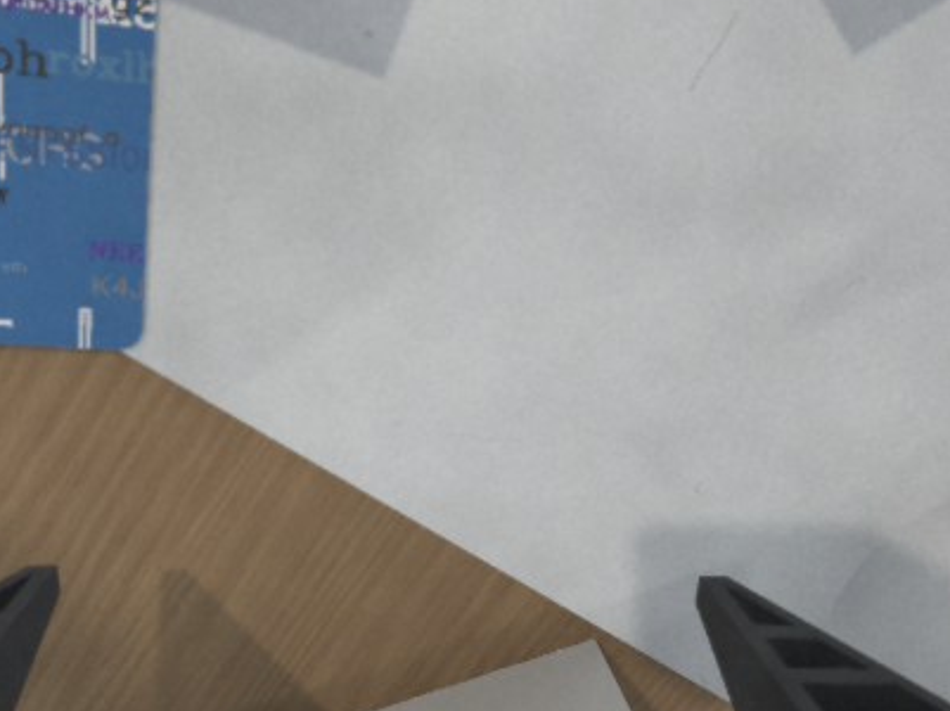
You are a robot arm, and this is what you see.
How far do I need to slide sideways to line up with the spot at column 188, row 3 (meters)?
0.024 m left, more or less.
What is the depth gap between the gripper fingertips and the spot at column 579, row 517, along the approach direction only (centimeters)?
Looks like 3.6 cm.
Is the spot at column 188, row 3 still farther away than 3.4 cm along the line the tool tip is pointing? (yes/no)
No
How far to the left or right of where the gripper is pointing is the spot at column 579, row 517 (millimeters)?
From here, 34 mm right.
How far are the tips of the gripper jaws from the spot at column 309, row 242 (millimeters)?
Around 47 mm to the spot at column 309, row 242.
